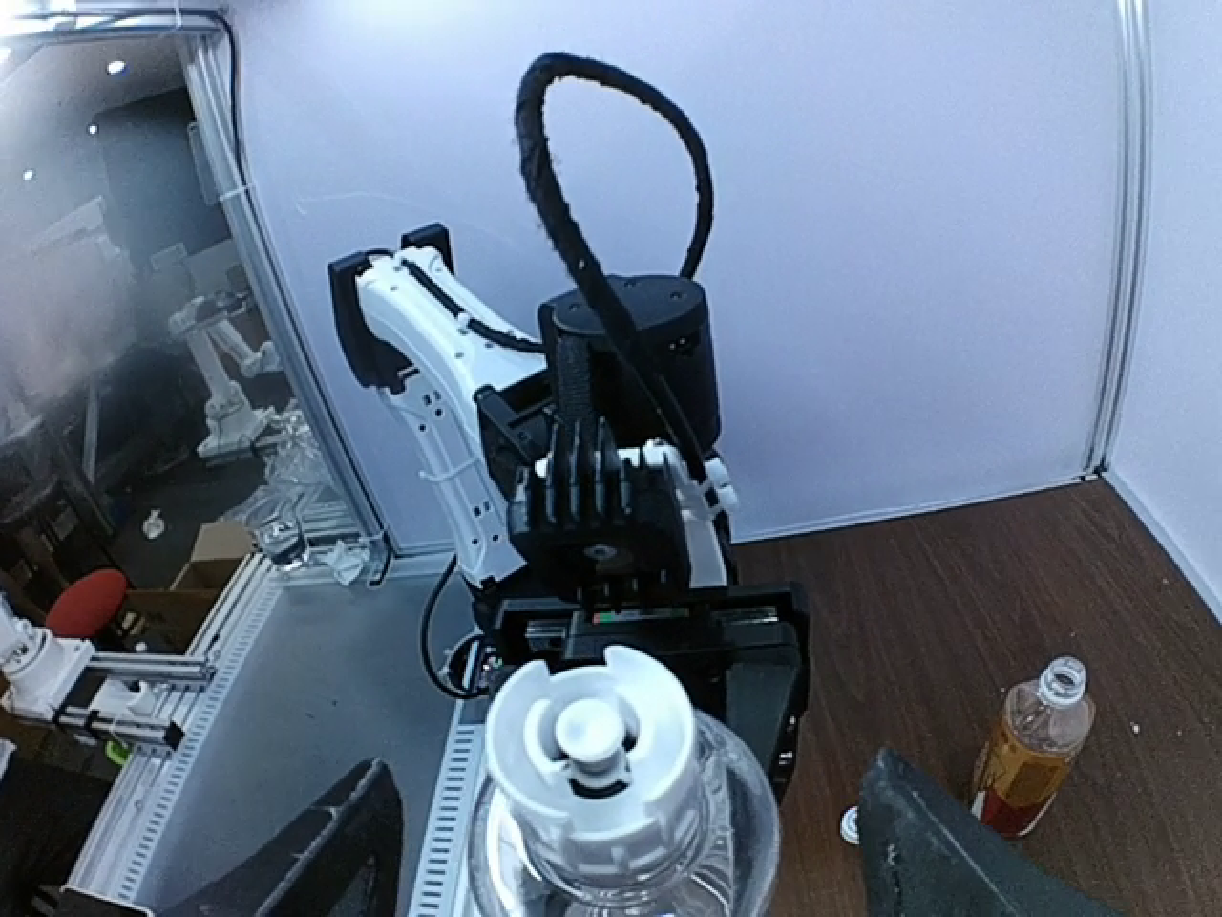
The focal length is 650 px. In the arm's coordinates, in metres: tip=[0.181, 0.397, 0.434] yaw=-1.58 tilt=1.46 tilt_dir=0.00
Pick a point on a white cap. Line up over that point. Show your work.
White cap: pixel (592, 744)
Going straight down, the gripper lands at: (630, 801)
Error right in the image ≈ -0.003 m
Error up in the image ≈ -0.001 m
Image right, in the arm's axes = (cos(yaw), sin(yaw)) = (cos(-1.58), sin(-1.58)) = (-0.009, -1.000)
Image up, in the arm's axes = (-sin(yaw), cos(yaw)) = (1.000, -0.009)
Move = error right * image right + error up * image up = -0.003 * (-0.009, -1.000) + (-0.001) * (1.000, -0.009) = (-0.001, 0.003) m
Goal = tip + move = (0.181, 0.397) + (-0.001, 0.003) = (0.180, 0.400) m
Distance to move = sqrt((-0.001)^2 + 0.003^2) = 0.003 m
Lined up already (within 0.02 m)? 0.003 < 0.02, so yes
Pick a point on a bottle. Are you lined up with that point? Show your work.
Bottle: pixel (1024, 763)
Going straight down, the gripper lands at: (630, 801)
Error right in the image ≈ 0.216 m
Error up in the image ≈ 0.135 m
Image right, in the arm's axes = (cos(yaw), sin(yaw)) = (cos(-1.58), sin(-1.58)) = (-0.009, -1.000)
Image up, in the arm's axes = (-sin(yaw), cos(yaw)) = (1.000, -0.009)
Move = error right * image right + error up * image up = 0.216 * (-0.009, -1.000) + 0.135 * (1.000, -0.009) = (0.133, -0.217) m
Goal = tip + move = (0.181, 0.397) + (0.133, -0.217) = (0.314, 0.180) m
Distance to move = sqrt(0.133^2 + (-0.217)^2) = 0.255 m
Lined up (within 0.02 m)? 0.255 >= 0.02, so no
